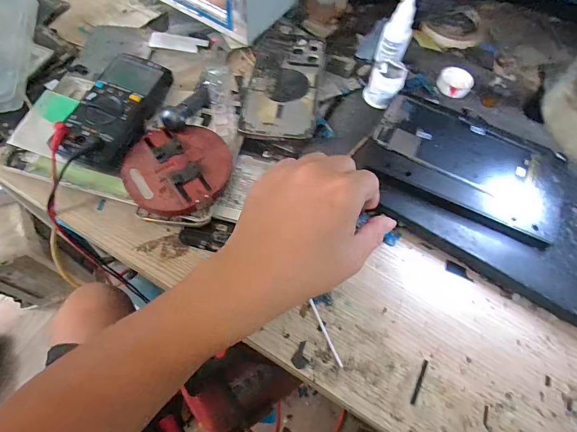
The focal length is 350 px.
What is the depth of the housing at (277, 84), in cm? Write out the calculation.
Endpoints: (290, 33), (274, 139)
Actual size ~ 11.9 cm
Apparent size = sqrt((290 - 274)**2 + (139 - 33)**2) = 107 px
Distance = focal length * actual size / apparent size = 350 * 11.9 / 107 = 38.9 cm
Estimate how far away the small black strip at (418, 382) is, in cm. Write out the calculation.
Endpoints: (426, 360), (411, 405)
Actual size ~ 3.8 cm
Apparent size = sqrt((426 - 411)**2 + (405 - 360)**2) = 47 px
Distance = focal length * actual size / apparent size = 350 * 3.8 / 47 = 28.3 cm
